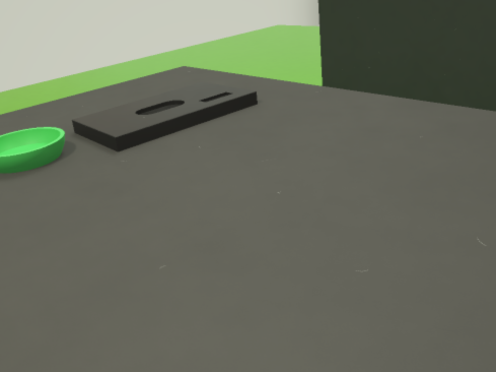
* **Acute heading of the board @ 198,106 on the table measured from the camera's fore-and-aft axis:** 51°
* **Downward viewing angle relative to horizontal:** 24°
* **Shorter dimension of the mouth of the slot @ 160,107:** 29 mm
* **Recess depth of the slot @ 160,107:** 5 mm
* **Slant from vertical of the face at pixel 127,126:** 90°
